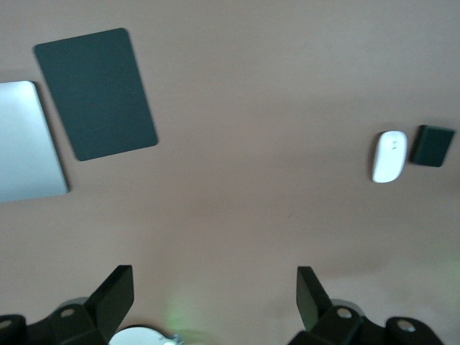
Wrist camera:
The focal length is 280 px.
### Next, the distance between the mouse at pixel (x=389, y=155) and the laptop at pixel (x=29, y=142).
27.7 in

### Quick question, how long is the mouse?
4.4 in

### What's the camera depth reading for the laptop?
19.9 in

